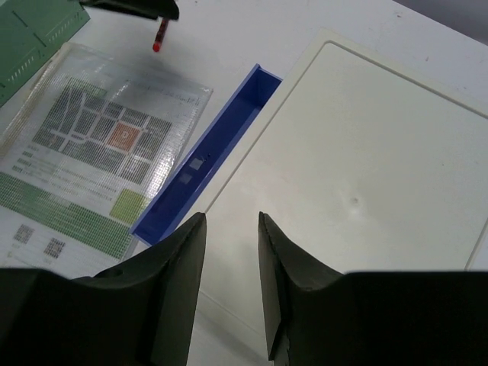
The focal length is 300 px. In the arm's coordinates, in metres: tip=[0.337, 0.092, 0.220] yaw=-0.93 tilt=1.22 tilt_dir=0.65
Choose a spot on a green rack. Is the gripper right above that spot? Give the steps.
Green rack: at (36, 27)
Going straight down, the gripper lands at: (236, 236)
Offset right in the image ≈ -0.286 m
Offset up in the image ≈ 0.303 m
Image right, in the arm's axes = (cos(yaw), sin(yaw)) = (cos(-0.93), sin(-0.93)) = (0.598, -0.802)
Image up, in the arm's axes = (-sin(yaw), cos(yaw)) = (0.802, 0.598)
Move = offset right · image right + offset up · image up = -0.286 · (0.598, -0.802) + 0.303 · (0.802, 0.598) = (0.072, 0.411) m
New position = tip + move = (0.337, 0.092) + (0.072, 0.411) = (0.409, 0.503) m
Length of the move = √(0.072² + 0.411²) = 0.417 m
Lined up (within 0.02 m)? 0.417 ≥ 0.02, so no
